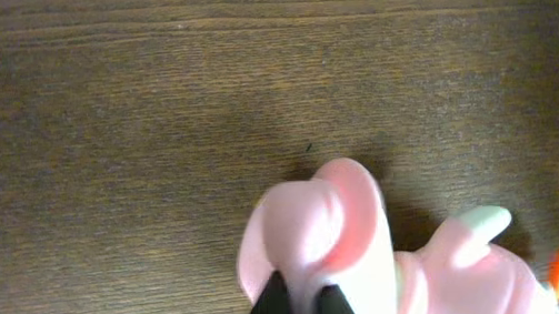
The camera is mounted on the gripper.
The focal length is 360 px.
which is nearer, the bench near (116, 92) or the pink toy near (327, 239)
pink toy
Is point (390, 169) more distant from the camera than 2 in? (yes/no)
yes
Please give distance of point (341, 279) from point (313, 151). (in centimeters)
6.4
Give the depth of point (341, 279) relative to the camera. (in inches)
3.6
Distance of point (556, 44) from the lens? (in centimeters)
14.3
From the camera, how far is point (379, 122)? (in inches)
5.7
